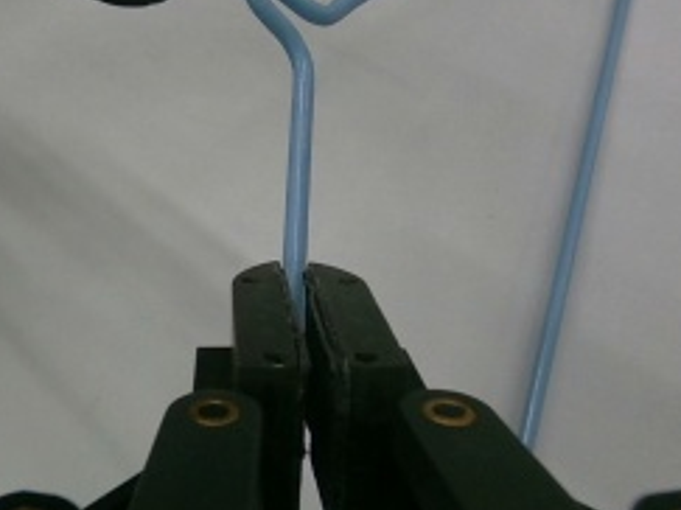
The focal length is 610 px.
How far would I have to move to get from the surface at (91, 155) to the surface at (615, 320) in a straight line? ~17.7 cm
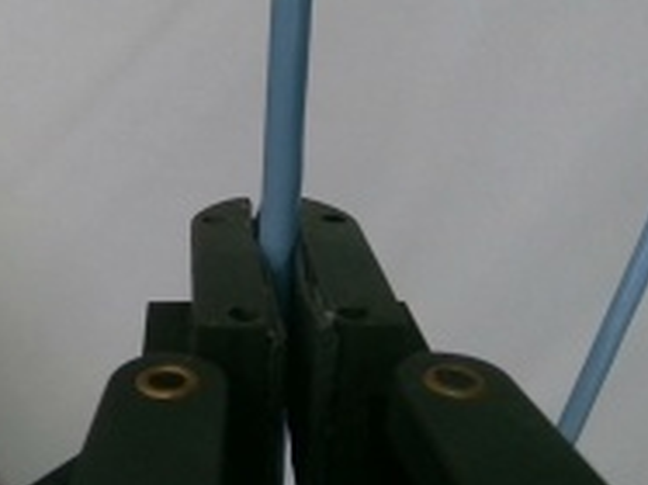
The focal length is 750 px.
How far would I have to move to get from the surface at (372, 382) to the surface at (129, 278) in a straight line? ~21.6 cm
